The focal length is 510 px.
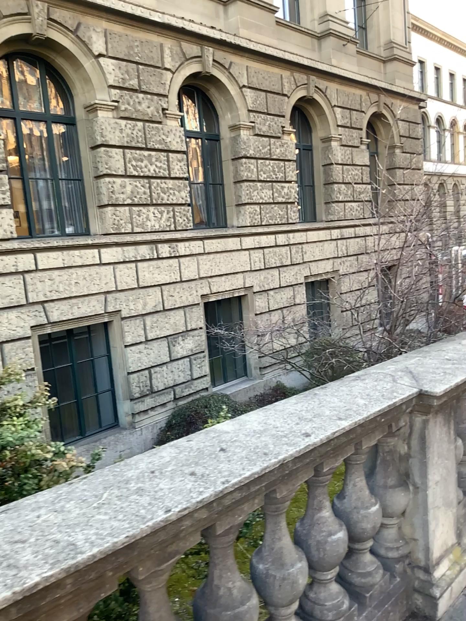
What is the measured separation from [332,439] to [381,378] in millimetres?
599

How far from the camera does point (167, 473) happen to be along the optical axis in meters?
1.30

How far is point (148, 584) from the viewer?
130cm

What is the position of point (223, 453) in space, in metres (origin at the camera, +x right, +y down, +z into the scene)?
(-0.02, 0.42, 1.43)

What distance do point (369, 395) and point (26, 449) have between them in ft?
4.32

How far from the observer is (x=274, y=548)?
1.71 meters

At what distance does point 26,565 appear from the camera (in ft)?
3.15

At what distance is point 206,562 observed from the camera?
6.66ft

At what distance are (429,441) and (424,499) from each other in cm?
28

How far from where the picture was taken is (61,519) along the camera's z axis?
1102 millimetres

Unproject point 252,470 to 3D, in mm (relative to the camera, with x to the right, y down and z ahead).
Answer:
(54, 438, 1347)

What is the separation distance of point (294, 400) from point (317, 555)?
0.57 m

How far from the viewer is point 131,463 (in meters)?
1.36

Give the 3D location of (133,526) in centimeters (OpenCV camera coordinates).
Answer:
(-21, 47, 109)

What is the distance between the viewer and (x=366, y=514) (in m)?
2.08

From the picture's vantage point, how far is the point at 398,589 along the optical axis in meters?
2.21
